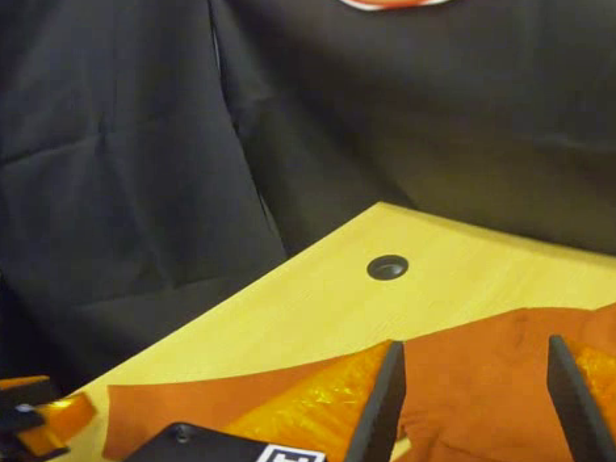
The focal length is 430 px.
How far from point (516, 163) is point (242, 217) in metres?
0.49

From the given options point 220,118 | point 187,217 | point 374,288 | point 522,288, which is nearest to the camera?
point 522,288

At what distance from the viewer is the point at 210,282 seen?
2.899 ft

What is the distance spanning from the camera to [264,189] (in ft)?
2.58

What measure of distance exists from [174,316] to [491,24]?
2.692 ft

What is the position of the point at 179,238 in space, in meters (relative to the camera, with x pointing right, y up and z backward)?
(-0.269, -0.024, -0.841)

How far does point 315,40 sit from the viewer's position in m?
0.52

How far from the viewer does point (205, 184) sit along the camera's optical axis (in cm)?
74.5

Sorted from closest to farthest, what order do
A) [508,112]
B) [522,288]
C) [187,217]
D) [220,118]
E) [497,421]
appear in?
[497,421] < [508,112] < [522,288] < [220,118] < [187,217]

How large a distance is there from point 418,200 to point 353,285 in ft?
0.65

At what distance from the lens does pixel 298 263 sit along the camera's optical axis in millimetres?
625

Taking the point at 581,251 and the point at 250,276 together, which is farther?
the point at 250,276

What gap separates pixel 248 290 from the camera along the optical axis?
592 millimetres

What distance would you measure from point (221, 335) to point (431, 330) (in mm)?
260

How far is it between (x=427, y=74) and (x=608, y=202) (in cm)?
26.9

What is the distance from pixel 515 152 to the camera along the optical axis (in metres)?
0.42

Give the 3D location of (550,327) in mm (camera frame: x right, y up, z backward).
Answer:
(230, -118, -359)

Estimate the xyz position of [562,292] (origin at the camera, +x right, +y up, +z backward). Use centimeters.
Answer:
(28.0, -8.8, -41.0)

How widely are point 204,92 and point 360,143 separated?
0.29m

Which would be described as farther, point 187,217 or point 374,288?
point 187,217

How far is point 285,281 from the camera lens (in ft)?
1.94

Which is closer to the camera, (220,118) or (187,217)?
(220,118)

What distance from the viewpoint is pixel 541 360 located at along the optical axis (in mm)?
330
